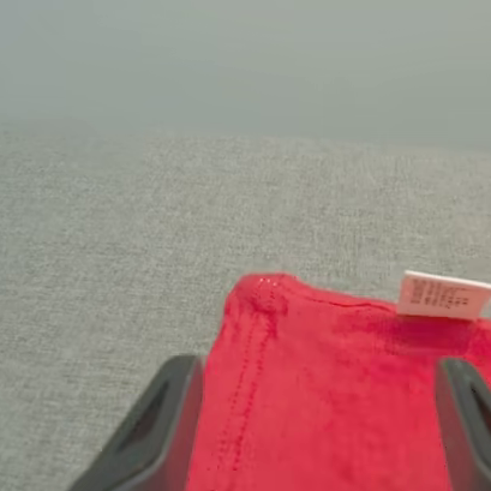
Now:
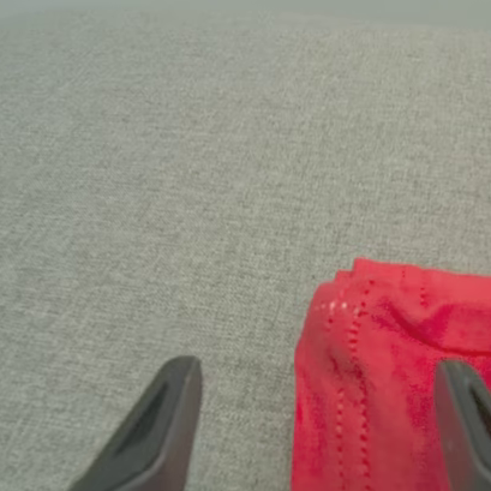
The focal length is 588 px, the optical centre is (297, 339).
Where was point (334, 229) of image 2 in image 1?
hidden
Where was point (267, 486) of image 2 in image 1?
out of view
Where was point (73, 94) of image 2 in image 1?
out of view
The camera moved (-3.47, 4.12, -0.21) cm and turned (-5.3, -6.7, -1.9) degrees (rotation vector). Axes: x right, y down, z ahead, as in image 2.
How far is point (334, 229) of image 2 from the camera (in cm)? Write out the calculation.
Same point in image 1: hidden, so can't triangulate
Depth by eye ≈ 18.5 cm
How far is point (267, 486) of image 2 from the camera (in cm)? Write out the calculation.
Same point in image 1: out of view, so can't triangulate
Depth by eye ≈ 12.9 cm
